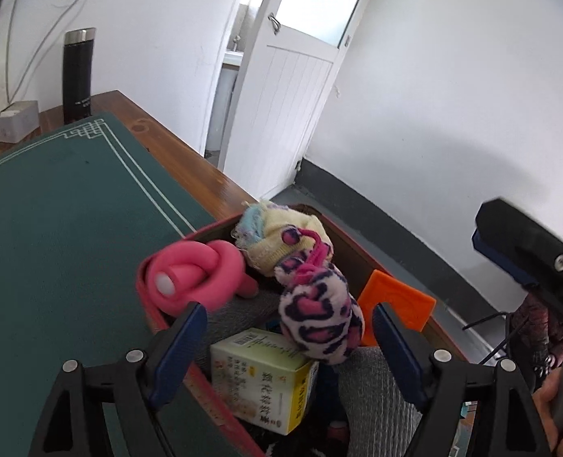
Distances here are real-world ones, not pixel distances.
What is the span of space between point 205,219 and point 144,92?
1.915 ft

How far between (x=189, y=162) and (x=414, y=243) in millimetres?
1456

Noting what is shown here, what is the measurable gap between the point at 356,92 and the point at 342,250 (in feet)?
4.390

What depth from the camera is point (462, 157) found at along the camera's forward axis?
103.3 centimetres

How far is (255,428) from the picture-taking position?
108 millimetres

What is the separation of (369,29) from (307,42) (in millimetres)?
534

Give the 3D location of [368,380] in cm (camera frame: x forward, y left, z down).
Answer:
(11.5, -4.8, 8.5)

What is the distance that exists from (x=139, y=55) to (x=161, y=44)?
7.2 cm

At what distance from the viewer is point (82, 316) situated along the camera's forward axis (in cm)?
14.8

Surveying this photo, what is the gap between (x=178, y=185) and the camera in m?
0.292

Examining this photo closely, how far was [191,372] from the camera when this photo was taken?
4.27 inches

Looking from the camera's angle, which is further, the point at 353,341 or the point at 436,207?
the point at 436,207

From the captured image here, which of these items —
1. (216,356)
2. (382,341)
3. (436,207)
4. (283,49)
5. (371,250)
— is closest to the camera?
(382,341)

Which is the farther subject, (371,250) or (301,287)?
(371,250)

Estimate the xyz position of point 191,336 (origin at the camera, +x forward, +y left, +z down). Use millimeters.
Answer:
(91, 37, 44)

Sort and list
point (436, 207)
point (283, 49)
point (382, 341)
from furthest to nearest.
point (436, 207) → point (283, 49) → point (382, 341)

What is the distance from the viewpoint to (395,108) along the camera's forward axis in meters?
1.152

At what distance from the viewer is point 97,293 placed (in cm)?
16.6

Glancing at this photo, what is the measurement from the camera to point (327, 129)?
1.461 metres

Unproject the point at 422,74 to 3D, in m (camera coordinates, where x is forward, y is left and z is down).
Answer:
(0.975, -0.725, -0.814)

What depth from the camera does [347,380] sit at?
0.124m

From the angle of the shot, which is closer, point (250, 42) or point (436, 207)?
point (250, 42)

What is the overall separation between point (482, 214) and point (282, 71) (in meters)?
0.977
